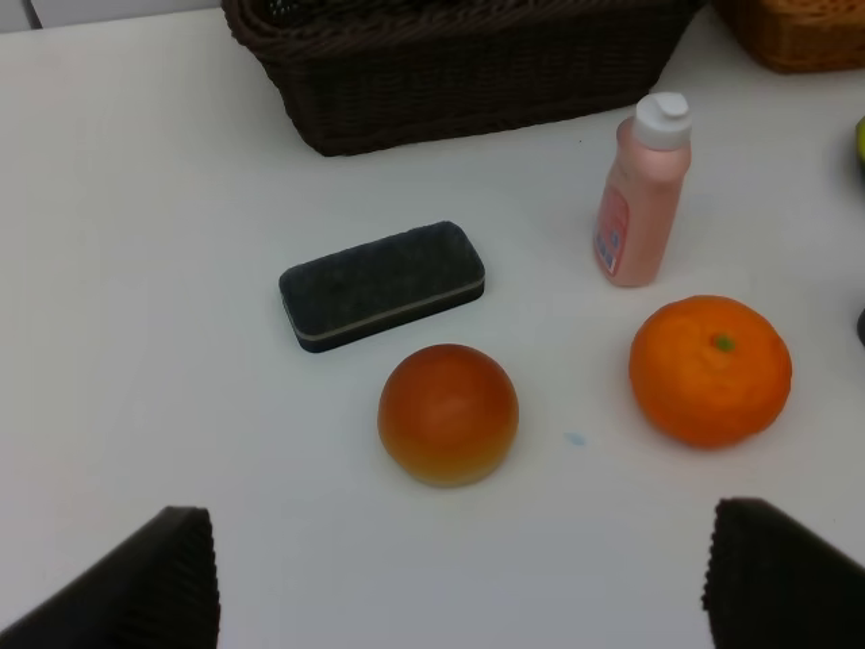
Bucketing x into two bins where bin 0 is the left half, which does the orange seen at (710, 368) fall in, column 0 or column 1? column 1
In the camera image, which one lacks the other on its left side: the orange seen at (710, 368) or the fruit seen at (449, 411)? the fruit
